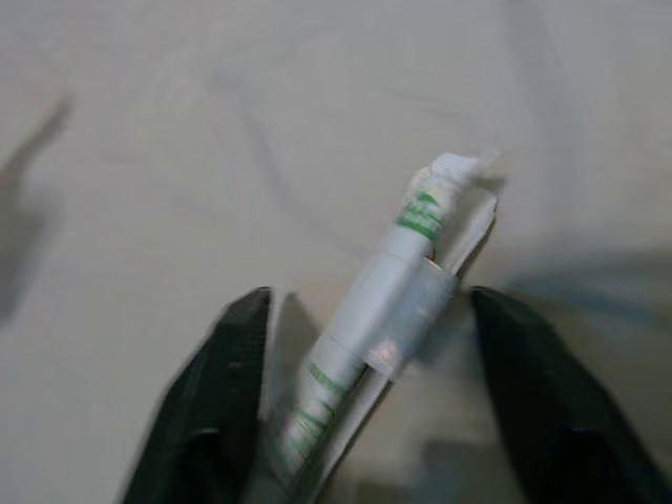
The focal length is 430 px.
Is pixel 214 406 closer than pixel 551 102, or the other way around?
pixel 214 406

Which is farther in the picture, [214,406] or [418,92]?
[418,92]

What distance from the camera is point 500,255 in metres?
0.104

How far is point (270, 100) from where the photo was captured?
15.7cm

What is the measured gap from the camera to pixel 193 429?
2.58 inches

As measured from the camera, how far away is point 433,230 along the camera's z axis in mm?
103

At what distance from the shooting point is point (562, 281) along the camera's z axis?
10.2cm

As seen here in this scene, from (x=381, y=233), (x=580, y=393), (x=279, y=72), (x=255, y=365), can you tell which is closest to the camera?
(x=580, y=393)

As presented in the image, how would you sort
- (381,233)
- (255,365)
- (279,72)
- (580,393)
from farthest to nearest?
1. (279,72)
2. (381,233)
3. (255,365)
4. (580,393)

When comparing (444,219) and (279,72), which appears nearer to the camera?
(444,219)

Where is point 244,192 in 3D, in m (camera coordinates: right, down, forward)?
(-0.031, -0.018, 0.142)

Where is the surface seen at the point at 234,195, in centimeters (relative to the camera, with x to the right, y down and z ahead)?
(-3.4, -1.7, 14.3)

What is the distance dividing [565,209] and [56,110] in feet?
0.827

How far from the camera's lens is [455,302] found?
0.352 feet

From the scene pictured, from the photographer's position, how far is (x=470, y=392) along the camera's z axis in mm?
99

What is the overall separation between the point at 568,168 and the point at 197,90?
14.7 centimetres

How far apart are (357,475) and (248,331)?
0.044 metres

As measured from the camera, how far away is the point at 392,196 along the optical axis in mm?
118

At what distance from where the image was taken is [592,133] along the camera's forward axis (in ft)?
0.341

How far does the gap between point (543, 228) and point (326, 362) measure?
6.1cm

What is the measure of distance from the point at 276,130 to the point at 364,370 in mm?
90

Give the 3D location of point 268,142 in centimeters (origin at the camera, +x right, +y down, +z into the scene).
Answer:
(-2.4, -3.6, 14.8)

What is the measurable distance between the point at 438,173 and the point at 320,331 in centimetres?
5.0
